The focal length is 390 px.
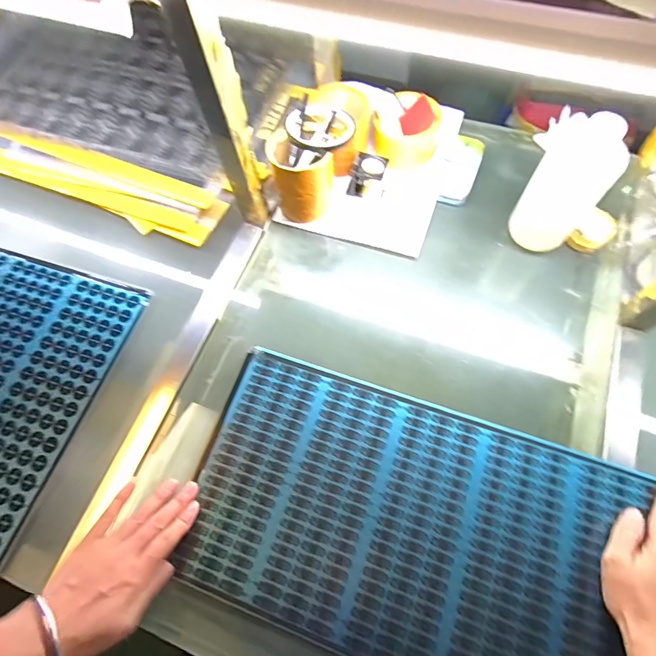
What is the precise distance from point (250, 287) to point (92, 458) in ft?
0.91

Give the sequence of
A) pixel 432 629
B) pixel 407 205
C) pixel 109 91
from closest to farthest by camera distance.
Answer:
pixel 432 629
pixel 407 205
pixel 109 91

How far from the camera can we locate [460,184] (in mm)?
566

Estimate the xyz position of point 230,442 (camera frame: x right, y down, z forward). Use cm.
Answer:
(-11.1, 13.0, 44.7)

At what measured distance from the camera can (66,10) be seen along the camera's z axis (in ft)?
1.04

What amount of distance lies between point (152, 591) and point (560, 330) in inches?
21.19

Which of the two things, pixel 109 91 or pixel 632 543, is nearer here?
pixel 632 543

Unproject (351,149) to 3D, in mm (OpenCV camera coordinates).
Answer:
(34, -260, 571)

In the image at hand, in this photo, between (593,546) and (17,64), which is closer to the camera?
(593,546)

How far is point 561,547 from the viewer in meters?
0.39

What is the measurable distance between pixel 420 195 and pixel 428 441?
0.35 meters

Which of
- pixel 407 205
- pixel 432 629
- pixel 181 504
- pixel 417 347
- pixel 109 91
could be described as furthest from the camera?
pixel 109 91

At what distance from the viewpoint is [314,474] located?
0.43 metres

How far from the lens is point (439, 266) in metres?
0.54

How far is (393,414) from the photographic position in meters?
0.45

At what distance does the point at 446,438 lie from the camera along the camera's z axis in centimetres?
43.8

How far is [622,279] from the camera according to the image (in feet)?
1.68

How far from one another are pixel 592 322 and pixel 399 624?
41.0 cm

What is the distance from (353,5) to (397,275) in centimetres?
30.0

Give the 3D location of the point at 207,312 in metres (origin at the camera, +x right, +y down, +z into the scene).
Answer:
(-0.159, -0.021, 0.518)

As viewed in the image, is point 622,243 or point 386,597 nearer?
point 386,597

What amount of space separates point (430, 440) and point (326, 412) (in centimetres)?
12.0

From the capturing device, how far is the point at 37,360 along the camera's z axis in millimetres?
510
